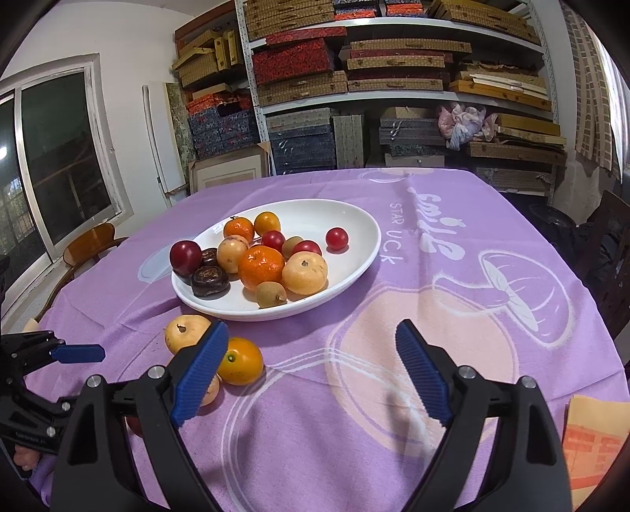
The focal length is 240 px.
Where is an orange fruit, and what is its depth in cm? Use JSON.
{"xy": [261, 264], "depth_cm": 22.4}
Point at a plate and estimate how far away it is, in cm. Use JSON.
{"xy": [309, 219], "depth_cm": 36.5}
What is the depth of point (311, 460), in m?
0.110
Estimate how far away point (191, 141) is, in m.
1.505
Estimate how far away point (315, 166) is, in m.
1.387
